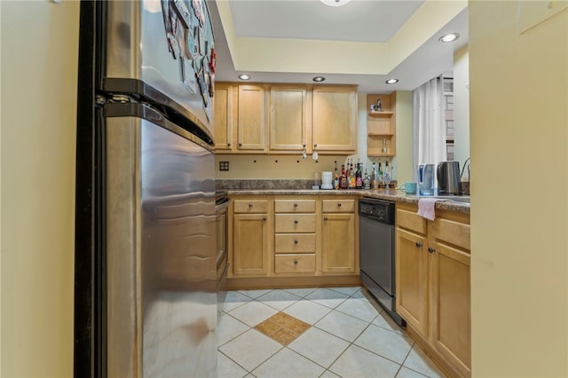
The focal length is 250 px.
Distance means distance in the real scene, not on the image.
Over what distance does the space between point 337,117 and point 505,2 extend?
225cm

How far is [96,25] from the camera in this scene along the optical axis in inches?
17.1

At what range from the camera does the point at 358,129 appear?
3193 mm

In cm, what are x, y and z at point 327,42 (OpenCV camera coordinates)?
(46, -153, 262)

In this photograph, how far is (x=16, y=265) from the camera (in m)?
0.33

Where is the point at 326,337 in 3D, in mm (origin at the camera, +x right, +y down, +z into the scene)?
(280, 988, 1671)

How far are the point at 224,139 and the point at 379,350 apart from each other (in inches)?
92.2

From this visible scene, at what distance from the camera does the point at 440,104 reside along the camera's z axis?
112 inches

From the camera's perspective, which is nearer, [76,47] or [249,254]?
[76,47]

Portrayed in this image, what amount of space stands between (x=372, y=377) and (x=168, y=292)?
129 centimetres

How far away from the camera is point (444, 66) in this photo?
2469mm

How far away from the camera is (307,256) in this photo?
250 centimetres

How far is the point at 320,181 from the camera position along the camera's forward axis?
3.18 m

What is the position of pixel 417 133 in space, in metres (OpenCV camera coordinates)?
(1.64, -0.68, 3.08)

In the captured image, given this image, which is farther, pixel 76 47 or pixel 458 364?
pixel 458 364

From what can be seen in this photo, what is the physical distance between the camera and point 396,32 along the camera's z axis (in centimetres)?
245

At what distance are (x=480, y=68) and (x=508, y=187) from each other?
14.6 inches

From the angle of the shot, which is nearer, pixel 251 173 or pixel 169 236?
pixel 169 236

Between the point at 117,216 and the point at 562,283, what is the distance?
0.90 metres

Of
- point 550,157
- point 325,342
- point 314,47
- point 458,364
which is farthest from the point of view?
point 314,47

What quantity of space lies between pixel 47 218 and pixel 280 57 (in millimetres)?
2609

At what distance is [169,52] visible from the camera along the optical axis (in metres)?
0.56

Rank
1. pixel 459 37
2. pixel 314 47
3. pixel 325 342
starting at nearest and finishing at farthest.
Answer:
1. pixel 325 342
2. pixel 459 37
3. pixel 314 47
